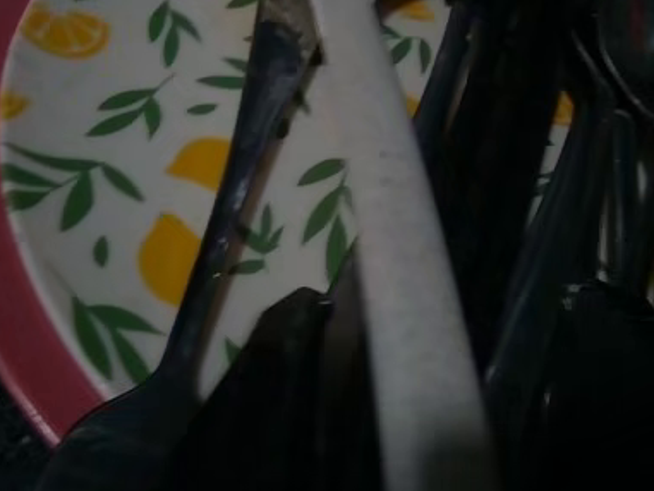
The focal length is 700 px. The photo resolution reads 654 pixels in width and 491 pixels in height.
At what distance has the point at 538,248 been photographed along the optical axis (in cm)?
13.2

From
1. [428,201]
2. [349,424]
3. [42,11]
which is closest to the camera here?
[349,424]

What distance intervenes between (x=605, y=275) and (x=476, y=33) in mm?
64

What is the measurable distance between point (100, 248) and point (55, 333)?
1.7cm

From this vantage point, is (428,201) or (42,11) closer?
(428,201)

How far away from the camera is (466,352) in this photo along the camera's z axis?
95 mm

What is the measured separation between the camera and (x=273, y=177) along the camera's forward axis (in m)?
0.139

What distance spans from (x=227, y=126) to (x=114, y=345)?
0.165 feet

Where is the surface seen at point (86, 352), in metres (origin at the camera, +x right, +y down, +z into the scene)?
(-0.037, 0.017, 0.113)

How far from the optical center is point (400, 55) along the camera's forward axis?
0.162 m

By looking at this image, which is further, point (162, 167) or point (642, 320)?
point (162, 167)

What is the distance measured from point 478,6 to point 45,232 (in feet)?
0.358

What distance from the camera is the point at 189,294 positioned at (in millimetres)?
120

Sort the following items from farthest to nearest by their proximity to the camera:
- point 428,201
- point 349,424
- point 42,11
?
1. point 42,11
2. point 428,201
3. point 349,424

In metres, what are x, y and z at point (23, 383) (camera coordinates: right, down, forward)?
(-0.044, 0.020, 0.108)

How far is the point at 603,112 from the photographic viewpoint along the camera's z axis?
6.01 inches

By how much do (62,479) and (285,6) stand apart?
98 millimetres

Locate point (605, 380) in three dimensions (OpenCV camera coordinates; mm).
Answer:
(33, 16, 82)

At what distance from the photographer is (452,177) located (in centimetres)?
13.9

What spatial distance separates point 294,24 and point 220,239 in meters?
0.049

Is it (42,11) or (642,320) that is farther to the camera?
(42,11)

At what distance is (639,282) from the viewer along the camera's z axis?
139 mm

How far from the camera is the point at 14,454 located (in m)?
0.112
